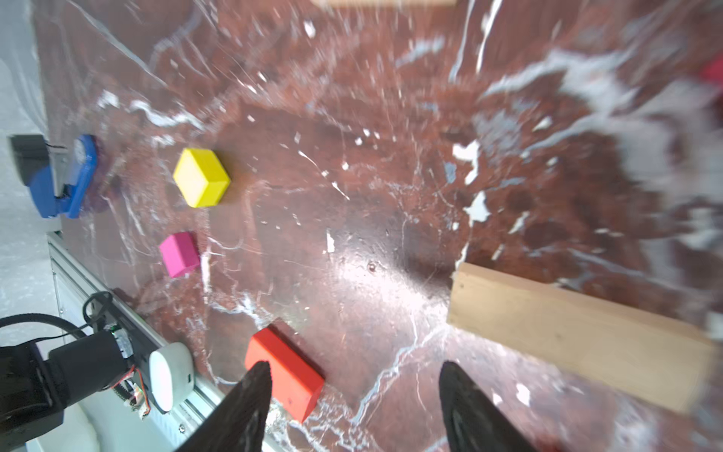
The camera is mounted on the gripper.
If the red block at (297, 383) and the magenta cube at (179, 253) were packed into a tray keeping their left-to-right order from the photo, which end would the magenta cube at (179, 253) go in, right or left?
left
In Hebrew reading order, which of the magenta cube at (179, 253) or the red block at (297, 383) would be read last?
the magenta cube
Drag the yellow cube at (202, 179) horizontally toward the nearest side edge of the frame. Which of its sides is at the back, left or right?
right
Using top-left origin pixel coordinates, which of the red block at (297, 383) or the yellow cube at (202, 179) has the minimum vertical coordinate?
the yellow cube
